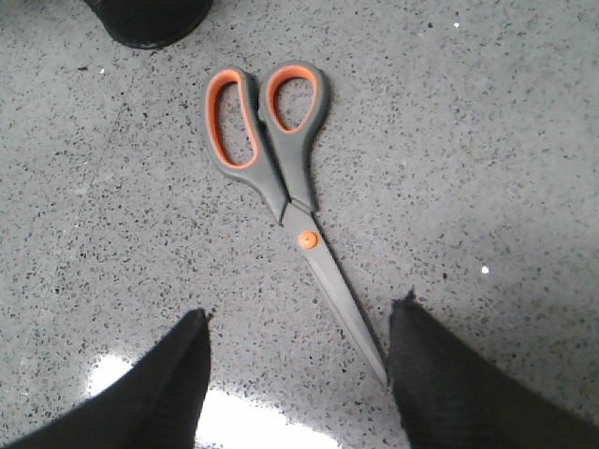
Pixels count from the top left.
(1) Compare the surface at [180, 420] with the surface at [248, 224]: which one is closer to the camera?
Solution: The surface at [180, 420]
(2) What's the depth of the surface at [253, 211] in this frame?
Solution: 262 mm
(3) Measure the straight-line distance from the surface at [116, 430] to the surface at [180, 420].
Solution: 22 mm
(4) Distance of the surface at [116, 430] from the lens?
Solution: 66 mm
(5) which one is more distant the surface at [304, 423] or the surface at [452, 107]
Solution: The surface at [452, 107]
